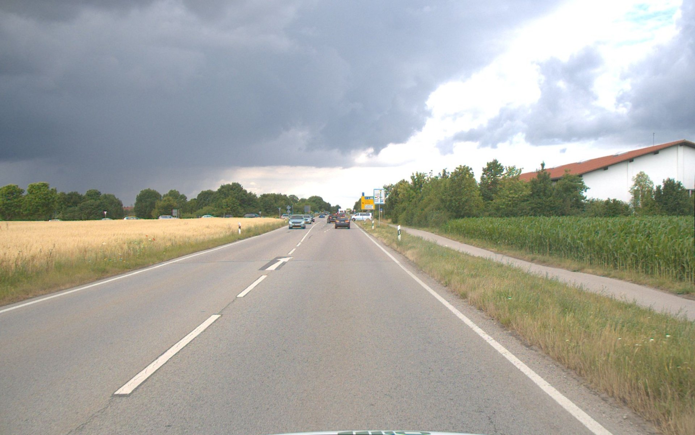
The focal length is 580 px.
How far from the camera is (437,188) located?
256ft

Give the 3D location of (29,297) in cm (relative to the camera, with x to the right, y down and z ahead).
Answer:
(-644, 157, 1162)

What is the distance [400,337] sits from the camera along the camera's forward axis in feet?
24.7

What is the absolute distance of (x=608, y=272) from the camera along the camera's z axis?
57.5 feet

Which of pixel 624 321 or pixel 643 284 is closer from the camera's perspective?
pixel 624 321

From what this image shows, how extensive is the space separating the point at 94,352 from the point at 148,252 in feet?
54.5

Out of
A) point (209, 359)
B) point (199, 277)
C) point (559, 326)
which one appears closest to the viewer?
point (209, 359)

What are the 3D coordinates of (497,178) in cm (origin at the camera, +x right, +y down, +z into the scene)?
(1697, -396, 6872)

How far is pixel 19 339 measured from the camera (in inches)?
295

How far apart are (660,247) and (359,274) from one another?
29.3ft

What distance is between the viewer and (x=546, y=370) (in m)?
5.85

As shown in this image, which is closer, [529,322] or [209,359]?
[209,359]

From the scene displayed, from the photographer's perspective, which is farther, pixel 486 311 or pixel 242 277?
pixel 242 277

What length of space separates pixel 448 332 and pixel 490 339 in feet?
2.15

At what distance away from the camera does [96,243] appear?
19455mm

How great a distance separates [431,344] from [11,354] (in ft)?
16.2

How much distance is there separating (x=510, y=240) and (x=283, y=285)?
2175 centimetres

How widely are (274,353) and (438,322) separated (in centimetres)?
293

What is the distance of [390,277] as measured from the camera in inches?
579

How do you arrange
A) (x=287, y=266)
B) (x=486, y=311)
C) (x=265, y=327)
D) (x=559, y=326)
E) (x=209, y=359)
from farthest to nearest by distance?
(x=287, y=266) → (x=486, y=311) → (x=265, y=327) → (x=559, y=326) → (x=209, y=359)

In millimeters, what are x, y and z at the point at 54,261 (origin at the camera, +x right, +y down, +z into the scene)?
(-7958, 1194, 15596)

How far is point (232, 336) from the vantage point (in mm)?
7425

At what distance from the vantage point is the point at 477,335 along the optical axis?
7653 mm
